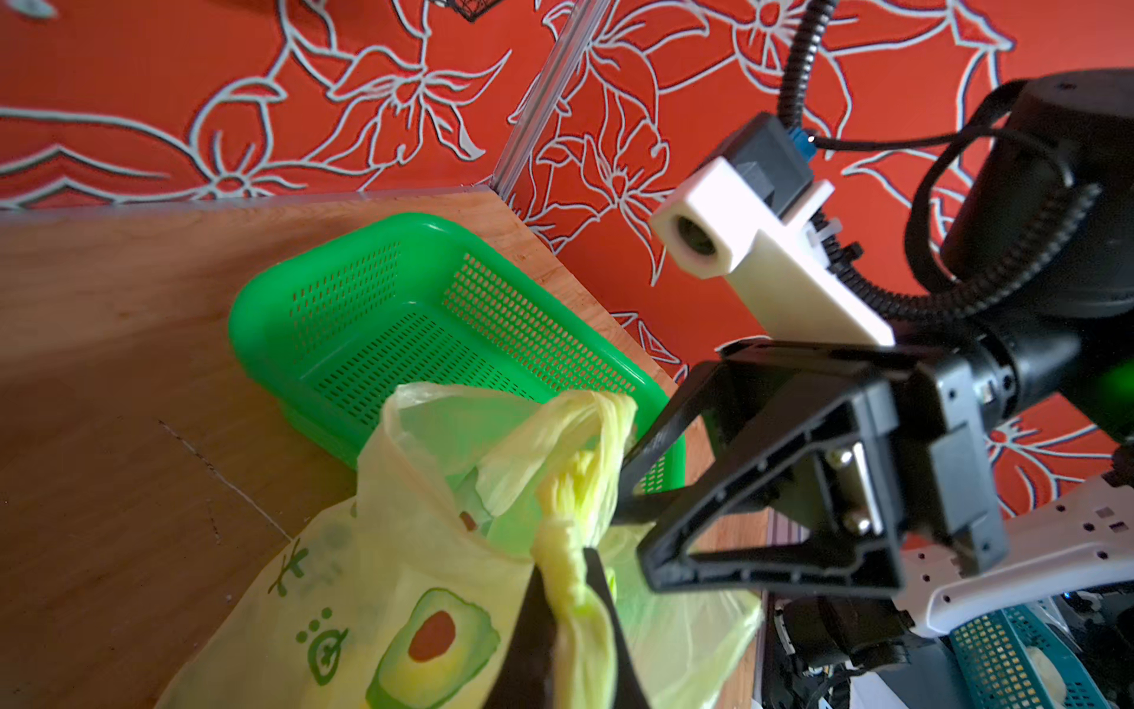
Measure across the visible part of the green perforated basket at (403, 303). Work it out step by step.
Actual span: about 30.2 cm
Edges: (237, 356), (577, 317)
Span in the image = sqrt((577 - 237)^2 + (356 - 317)^2) = 342 px
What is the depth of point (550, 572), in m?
0.081
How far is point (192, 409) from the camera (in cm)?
28.5
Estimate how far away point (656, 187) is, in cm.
68.3
